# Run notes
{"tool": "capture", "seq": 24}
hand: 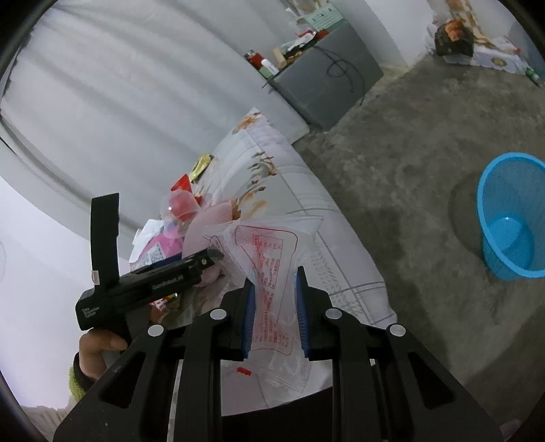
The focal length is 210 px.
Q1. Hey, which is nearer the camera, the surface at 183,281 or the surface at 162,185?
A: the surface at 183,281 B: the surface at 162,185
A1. A: the surface at 183,281

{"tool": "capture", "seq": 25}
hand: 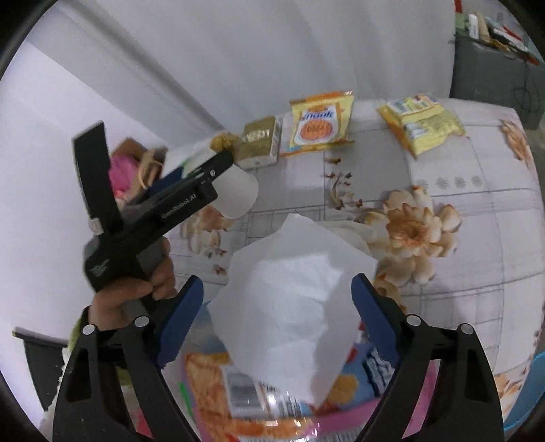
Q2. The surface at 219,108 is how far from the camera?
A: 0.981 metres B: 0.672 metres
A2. A: 0.981 metres

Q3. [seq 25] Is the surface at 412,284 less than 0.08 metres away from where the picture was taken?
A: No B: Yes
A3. A: No

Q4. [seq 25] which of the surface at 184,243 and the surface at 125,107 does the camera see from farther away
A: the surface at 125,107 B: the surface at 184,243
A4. A: the surface at 125,107

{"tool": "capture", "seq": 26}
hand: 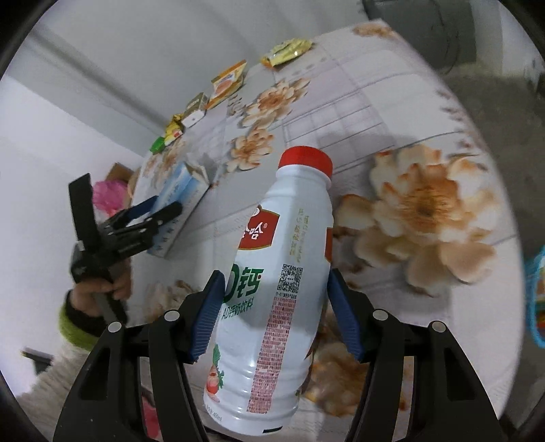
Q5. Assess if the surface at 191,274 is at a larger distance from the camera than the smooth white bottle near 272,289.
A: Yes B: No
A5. A: Yes

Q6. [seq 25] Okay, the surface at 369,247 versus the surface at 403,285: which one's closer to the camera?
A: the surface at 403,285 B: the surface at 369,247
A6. A: the surface at 403,285

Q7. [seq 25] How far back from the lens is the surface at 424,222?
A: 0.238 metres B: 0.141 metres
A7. B: 0.141 metres

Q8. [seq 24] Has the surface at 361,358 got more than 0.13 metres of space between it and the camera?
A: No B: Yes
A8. A: No

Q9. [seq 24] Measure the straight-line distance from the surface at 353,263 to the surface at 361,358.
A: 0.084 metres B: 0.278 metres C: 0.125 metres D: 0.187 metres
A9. C: 0.125 metres

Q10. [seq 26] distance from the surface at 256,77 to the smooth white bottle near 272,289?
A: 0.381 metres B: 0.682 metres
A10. A: 0.381 metres

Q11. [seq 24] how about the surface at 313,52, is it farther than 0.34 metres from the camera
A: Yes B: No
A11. A: Yes

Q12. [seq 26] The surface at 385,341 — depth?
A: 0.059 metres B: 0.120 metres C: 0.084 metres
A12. A: 0.059 metres

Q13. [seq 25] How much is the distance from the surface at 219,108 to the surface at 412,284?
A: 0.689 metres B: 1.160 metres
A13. B: 1.160 metres

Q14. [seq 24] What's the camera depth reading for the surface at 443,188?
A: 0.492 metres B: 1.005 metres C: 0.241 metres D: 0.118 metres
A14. A: 0.492 metres

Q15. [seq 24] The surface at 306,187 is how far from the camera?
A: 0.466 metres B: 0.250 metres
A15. B: 0.250 metres

